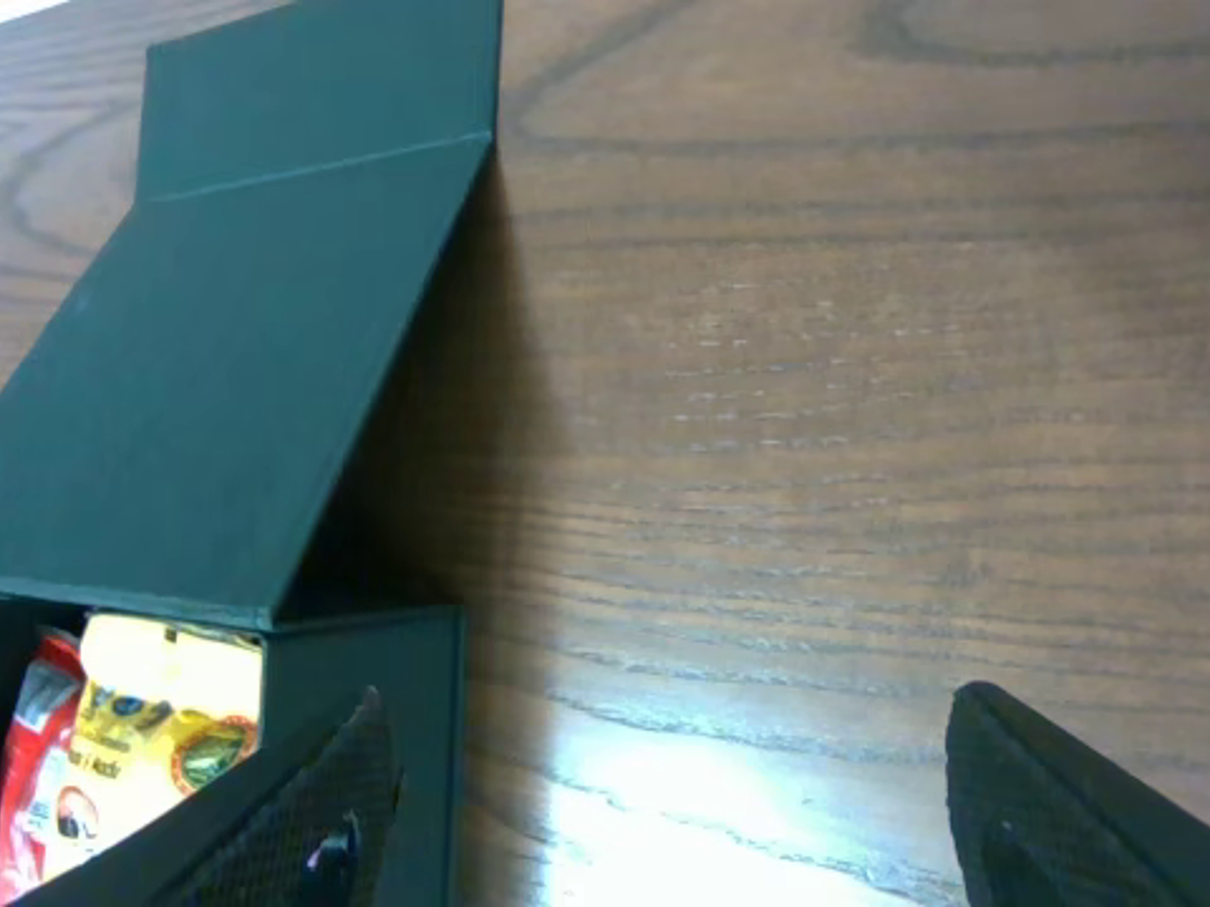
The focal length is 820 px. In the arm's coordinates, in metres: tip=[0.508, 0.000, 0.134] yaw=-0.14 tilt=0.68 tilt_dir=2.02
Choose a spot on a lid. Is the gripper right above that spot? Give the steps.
Lid: pixel (142, 474)
Where the gripper would land: (871, 634)
Gap right in the picture ≈ -0.215 m
Gap up in the picture ≈ 0.044 m
Picture right, in the arm's axes = (cos(yaw), sin(yaw)) = (cos(-0.14), sin(-0.14)) = (0.990, -0.140)
Picture up, in the arm's axes = (-sin(yaw), cos(yaw)) = (0.140, 0.990)
Move = gap right × picture right + gap up × picture up = -0.215 × (0.990, -0.140) + 0.044 × (0.140, 0.990) = (-0.207, 0.074) m
New position = tip + move = (0.508, 0.000) + (-0.207, 0.074) = (0.301, 0.074) m
Distance to move = √((-0.207)² + 0.074²) = 0.220 m
Lined up (within 0.02 m)? 0.220 ≥ 0.02, so no
